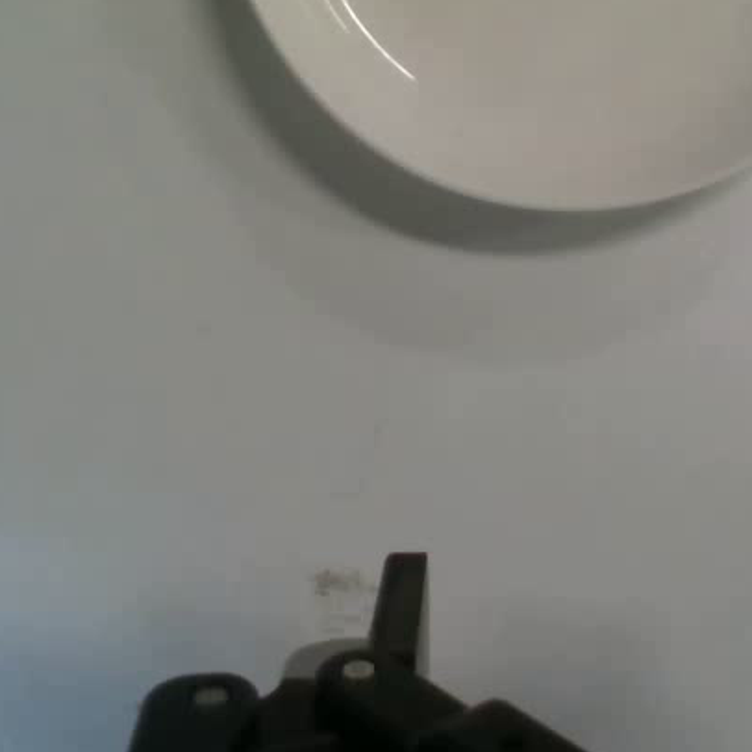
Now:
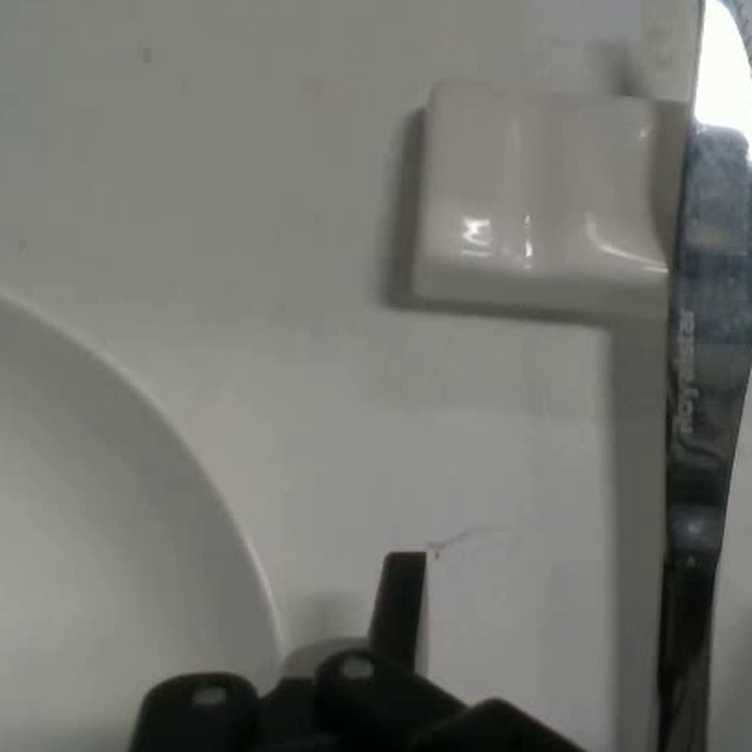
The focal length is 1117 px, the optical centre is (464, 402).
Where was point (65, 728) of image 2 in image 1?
out of view
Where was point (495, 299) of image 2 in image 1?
out of view
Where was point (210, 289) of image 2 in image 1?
out of view
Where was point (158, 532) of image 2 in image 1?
out of view
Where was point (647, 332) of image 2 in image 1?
out of view
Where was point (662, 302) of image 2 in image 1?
out of view
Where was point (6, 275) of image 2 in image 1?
out of view
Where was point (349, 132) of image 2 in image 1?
out of view
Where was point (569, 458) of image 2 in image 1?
out of view
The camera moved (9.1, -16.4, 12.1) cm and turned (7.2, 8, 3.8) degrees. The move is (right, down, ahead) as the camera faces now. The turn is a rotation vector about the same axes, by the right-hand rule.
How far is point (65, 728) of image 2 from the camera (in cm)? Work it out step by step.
Match in image 1: out of view, so can't triangulate
Depth by eye ≈ 20.9 cm
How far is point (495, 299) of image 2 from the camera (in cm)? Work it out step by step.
Match in image 1: out of view, so can't triangulate
Depth by eye ≈ 23.3 cm
